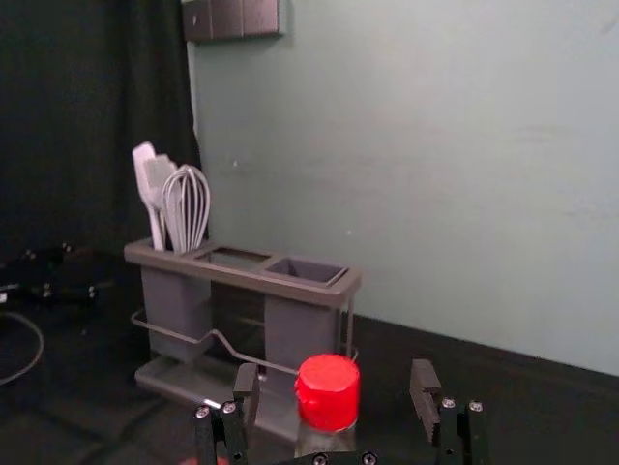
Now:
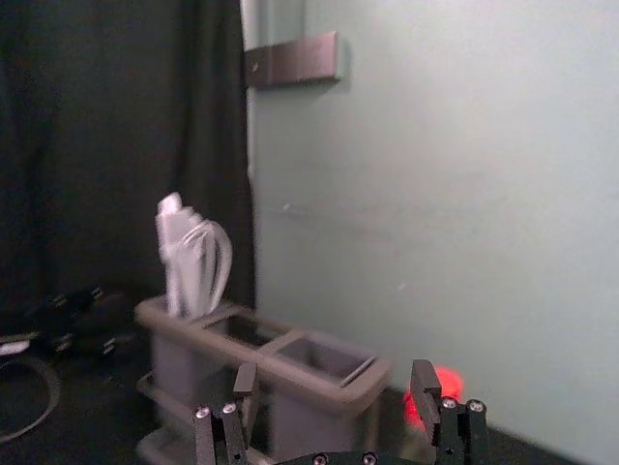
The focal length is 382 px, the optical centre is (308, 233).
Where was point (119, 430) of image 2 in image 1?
[110, 367]
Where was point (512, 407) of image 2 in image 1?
[444, 326]
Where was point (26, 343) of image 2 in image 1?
[5, 295]
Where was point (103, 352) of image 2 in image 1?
[89, 296]
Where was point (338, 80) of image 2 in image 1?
[280, 36]
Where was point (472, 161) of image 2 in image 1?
[408, 113]
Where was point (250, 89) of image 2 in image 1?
[190, 44]
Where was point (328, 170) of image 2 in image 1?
[275, 125]
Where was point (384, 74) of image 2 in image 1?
[326, 30]
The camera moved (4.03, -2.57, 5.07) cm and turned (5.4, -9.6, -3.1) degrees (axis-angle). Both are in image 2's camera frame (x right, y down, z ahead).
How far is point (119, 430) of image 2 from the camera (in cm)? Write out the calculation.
In image 1: (110, 367)
Lens distortion: small
Corrected for the turn = (110, 367) rotated by (-5.4, 9.6, 3.1) degrees = (173, 389)
Disparity in x = 173 - 119 = 54 px
Pixels from centre = 173 - 308 = -135 px
Depth = (focal length * move right - pixels from centre * move ahead) / disparity = (382 * 4.03 - (-135) * 5.07) / 54 = (1539.46 - (-684.45)) / 54 = 2223.91 / 54 = 41.2 cm
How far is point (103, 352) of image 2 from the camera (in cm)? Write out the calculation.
In image 1: (89, 296)
Lens distortion: small
Corrected for the turn = (89, 296) rotated by (-5.4, 9.6, 3.1) degrees = (161, 318)
Disparity in x = 161 - 103 = 58 px
Pixels from centre = 161 - 308 = -147 px
Depth = (focal length * move right - pixels from centre * move ahead) / disparity = (382 * 4.03 - (-147) * 5.07) / 58 = (1539.46 - (-745.29)) / 58 = 2284.75 / 58 = 39.4 cm
